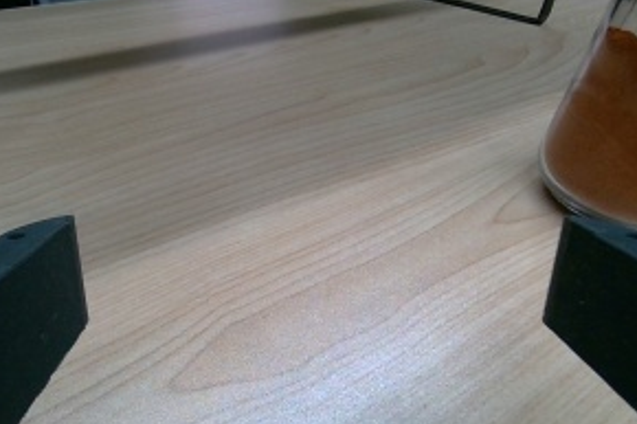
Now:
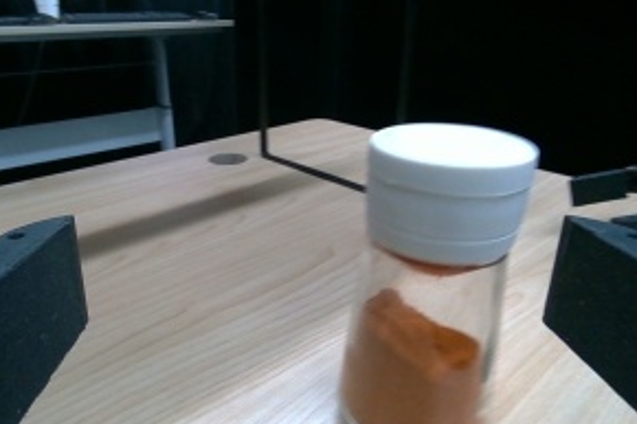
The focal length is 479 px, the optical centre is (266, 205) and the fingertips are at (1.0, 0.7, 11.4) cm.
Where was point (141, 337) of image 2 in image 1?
[278, 114]
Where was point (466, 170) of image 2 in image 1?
out of view
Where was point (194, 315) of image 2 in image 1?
[334, 101]
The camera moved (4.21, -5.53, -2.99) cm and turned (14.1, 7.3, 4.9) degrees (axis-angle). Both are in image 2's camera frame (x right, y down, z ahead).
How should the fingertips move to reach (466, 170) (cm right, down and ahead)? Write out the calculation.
Match in image 1: out of view, so can't triangulate
Estimated depth ≈ 16.9 cm
Right of the camera = (x - centre x) × depth / focal length = (466 - 266) × 16.9 / 479 = 7.1 cm
Down from the camera = (y - centre y) × depth / focal length = (170 - 205) × 16.9 / 479 = -1.2 cm
Offset = (right, down, depth) - fingertips = (7.1, -1.2, 16.9) - (1.0, 0.7, 11.4) = (6.1, -1.9, 5.5) cm
Between the fingers? no
